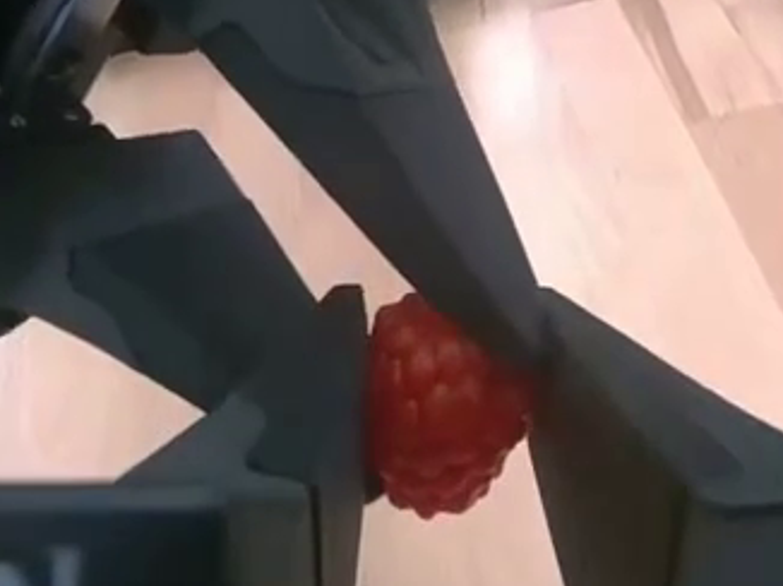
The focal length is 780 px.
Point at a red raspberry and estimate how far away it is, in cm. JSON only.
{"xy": [447, 404], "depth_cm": 9.3}
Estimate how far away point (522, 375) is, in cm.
9.7
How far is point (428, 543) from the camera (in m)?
0.275
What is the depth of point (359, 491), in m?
0.083
